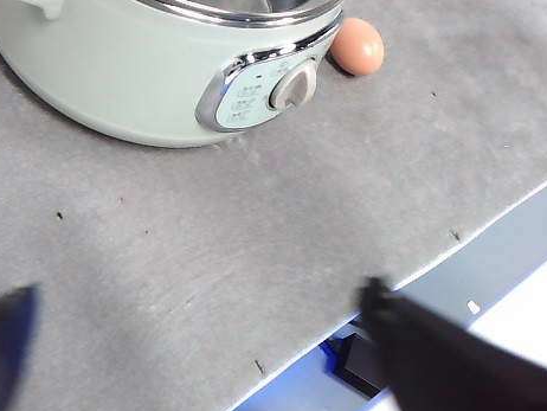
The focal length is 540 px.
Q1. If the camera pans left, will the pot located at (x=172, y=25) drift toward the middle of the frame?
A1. Yes

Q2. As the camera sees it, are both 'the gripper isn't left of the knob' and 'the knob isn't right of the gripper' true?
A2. No

